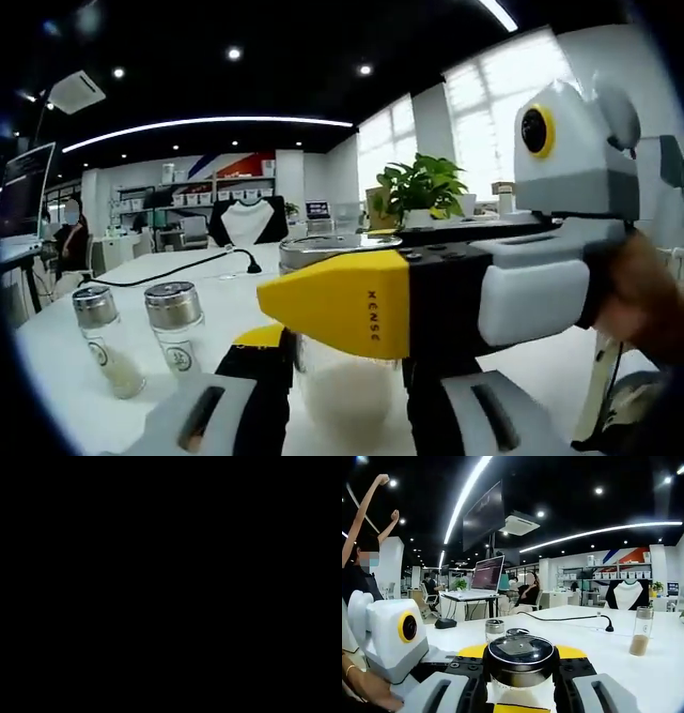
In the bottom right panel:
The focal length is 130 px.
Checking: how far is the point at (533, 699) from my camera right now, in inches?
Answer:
Depth: 3.3 inches.
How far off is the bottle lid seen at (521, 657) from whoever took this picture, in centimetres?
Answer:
Close to 8.5 centimetres.
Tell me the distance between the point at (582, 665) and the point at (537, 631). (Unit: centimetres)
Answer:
roughly 43.0 centimetres
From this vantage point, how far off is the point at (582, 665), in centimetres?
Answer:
Around 6.3 centimetres.
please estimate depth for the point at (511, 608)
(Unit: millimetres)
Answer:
The depth is 2236 millimetres.
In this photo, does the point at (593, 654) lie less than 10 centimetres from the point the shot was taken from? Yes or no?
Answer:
No.
